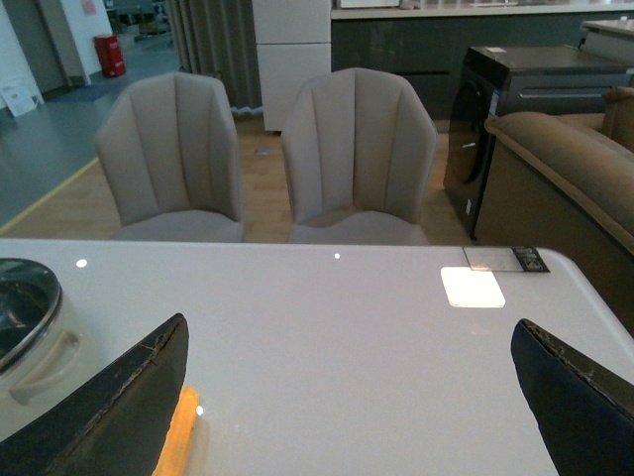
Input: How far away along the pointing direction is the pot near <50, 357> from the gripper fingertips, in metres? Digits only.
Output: 0.191
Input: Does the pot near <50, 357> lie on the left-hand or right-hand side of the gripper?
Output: left
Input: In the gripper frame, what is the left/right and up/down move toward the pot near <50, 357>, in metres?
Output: left: 0.263 / down: 0.211
